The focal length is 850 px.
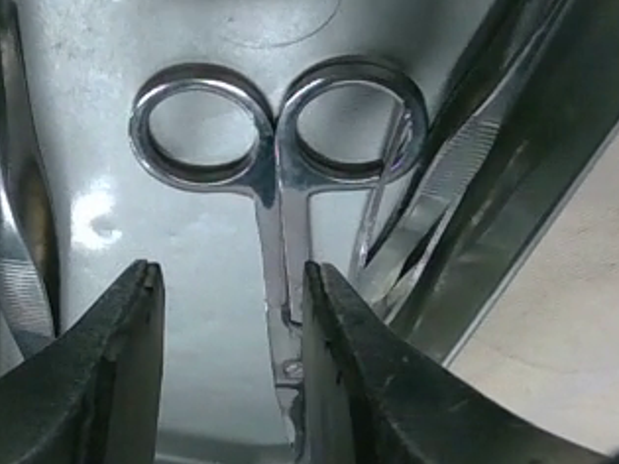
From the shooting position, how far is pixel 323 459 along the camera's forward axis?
120 millimetres

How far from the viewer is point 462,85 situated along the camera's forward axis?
144mm

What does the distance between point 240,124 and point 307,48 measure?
0.021 m

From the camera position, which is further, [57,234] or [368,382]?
[57,234]

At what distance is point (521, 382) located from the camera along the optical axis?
209 millimetres

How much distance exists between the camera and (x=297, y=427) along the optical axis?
23.4cm

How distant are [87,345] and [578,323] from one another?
0.399ft

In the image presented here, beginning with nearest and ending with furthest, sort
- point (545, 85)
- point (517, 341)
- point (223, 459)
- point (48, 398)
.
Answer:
point (48, 398), point (545, 85), point (517, 341), point (223, 459)

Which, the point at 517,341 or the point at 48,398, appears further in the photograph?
the point at 517,341

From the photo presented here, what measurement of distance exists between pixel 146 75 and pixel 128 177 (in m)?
0.026

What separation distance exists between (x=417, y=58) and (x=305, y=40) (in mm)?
19

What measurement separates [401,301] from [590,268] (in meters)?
0.038

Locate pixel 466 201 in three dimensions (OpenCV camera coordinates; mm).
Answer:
(28, -6, 156)

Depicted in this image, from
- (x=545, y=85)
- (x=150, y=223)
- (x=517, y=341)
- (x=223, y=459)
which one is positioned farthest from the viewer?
(x=223, y=459)

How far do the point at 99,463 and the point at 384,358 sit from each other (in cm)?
3.6

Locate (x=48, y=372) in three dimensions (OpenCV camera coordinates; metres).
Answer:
(-0.030, 0.016, 0.095)

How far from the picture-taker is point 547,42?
13.3 cm

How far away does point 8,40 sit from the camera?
134 millimetres

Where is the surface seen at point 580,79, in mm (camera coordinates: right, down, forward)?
(39, -22, 125)

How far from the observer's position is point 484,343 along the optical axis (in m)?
0.197

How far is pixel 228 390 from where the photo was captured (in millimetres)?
222

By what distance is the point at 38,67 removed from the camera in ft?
0.465

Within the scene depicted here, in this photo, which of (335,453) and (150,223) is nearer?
(335,453)
